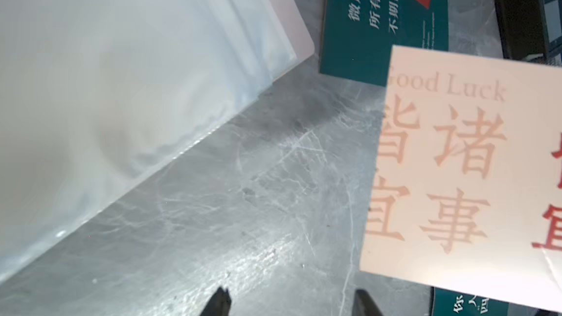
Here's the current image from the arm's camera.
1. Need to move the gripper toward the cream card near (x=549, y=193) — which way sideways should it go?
right
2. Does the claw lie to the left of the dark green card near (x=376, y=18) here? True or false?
True.
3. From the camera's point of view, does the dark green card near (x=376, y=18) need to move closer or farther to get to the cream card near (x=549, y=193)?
closer
